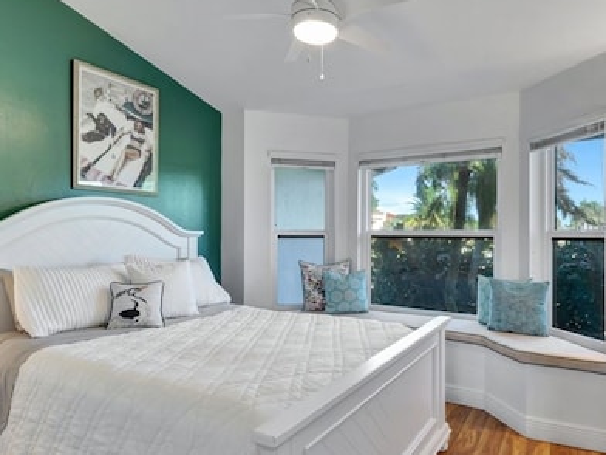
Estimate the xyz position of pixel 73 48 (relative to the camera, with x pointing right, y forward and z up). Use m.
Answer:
(-1.49, 2.97, 1.17)

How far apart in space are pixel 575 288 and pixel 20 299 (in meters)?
3.40

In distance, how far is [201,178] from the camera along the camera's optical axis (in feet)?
12.7

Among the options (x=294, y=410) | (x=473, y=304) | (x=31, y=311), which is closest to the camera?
(x=294, y=410)

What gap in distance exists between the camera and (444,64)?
2.96 meters

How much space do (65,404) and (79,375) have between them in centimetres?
12

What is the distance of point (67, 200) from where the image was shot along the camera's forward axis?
280 centimetres

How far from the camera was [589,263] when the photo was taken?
8.88 ft

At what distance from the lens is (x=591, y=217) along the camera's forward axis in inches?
108

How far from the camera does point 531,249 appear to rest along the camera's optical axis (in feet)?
10.1

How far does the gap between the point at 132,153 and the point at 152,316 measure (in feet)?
4.55

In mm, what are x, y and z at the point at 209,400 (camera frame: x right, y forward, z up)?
(-289, 1333, -543)

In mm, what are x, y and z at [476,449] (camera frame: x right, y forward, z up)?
(1034, 2385, -1316)

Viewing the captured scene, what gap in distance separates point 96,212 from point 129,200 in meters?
0.34

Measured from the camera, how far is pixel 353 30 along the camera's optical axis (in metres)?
2.13

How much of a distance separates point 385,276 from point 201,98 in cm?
232

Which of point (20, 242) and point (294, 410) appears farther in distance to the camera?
point (20, 242)

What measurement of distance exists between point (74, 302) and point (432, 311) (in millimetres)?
2745

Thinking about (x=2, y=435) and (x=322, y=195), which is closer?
(x=2, y=435)

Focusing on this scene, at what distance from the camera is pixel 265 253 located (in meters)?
3.97

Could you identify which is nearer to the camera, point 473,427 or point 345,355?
point 345,355

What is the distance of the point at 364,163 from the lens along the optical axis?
13.2ft

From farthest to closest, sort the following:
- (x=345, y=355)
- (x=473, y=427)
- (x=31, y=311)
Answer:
(x=473, y=427), (x=31, y=311), (x=345, y=355)
